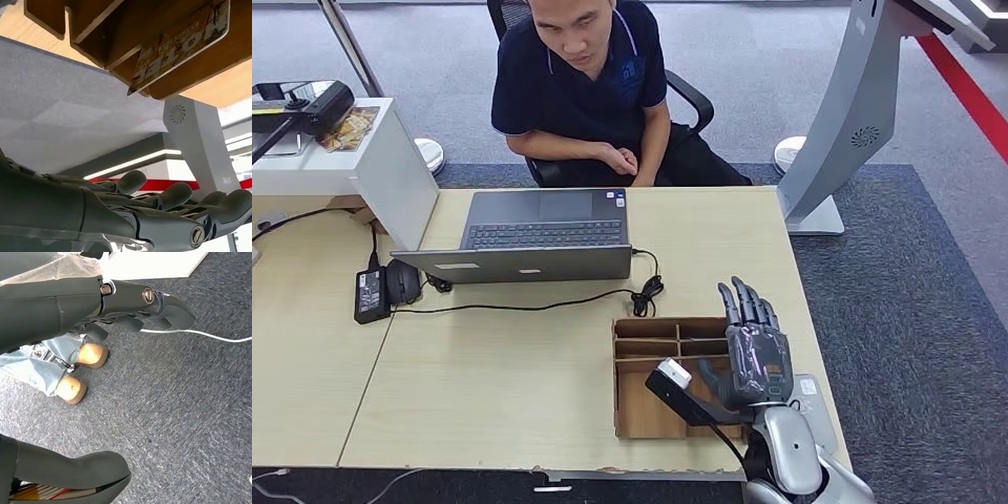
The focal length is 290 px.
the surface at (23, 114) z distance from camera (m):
2.7
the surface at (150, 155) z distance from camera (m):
3.8
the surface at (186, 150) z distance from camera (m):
1.4
